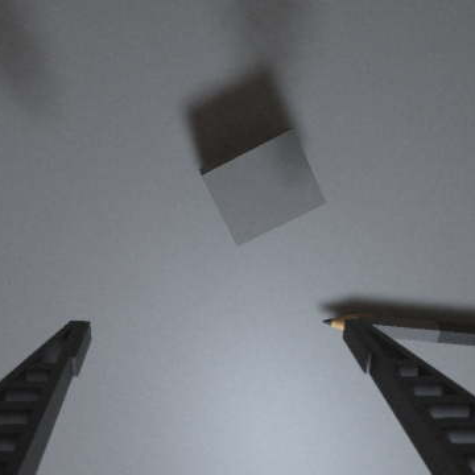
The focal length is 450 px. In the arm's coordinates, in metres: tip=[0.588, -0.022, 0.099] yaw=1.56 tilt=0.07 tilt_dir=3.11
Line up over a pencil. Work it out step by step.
Pencil: at (441, 331)
Where the gripper would land: (207, 261)
Error right in the image ~ 0.106 m
Error up in the image ~ -0.031 m
Image right, in the arm's axes = (cos(yaw), sin(yaw)) = (cos(1.56), sin(1.56)) = (0.011, 1.000)
Image up, in the arm's axes = (-sin(yaw), cos(yaw)) = (-1.000, 0.011)
Move = error right * image right + error up * image up = 0.106 * (0.011, 1.000) + (-0.031) * (-1.000, 0.011) = (0.032, 0.106) m
New position = tip + move = (0.588, -0.022) + (0.032, 0.106) = (0.620, 0.084) m
Length of the move = sqrt(0.032**2 + 0.106**2) = 0.111 m
Lined up already (within 0.02 m)? 0.111 >= 0.02, so no
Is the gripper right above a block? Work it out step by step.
Block: at (263, 185)
Where the gripper would land: (207, 261)
Error right in the image ~ 0.020 m
Error up in the image ~ 0.037 m
Image right, in the arm's axes = (cos(yaw), sin(yaw)) = (cos(1.56), sin(1.56)) = (0.011, 1.000)
Image up, in the arm's axes = (-sin(yaw), cos(yaw)) = (-1.000, 0.011)
Move = error right * image right + error up * image up = 0.020 * (0.011, 1.000) + 0.037 * (-1.000, 0.011) = (-0.037, 0.020) m
New position = tip + move = (0.588, -0.022) + (-0.037, 0.020) = (0.551, -0.002) m
Length of the move = sqrt((-0.037)**2 + 0.020**2) = 0.042 m
Lined up (within 0.02 m)? 0.042 >= 0.02, so no
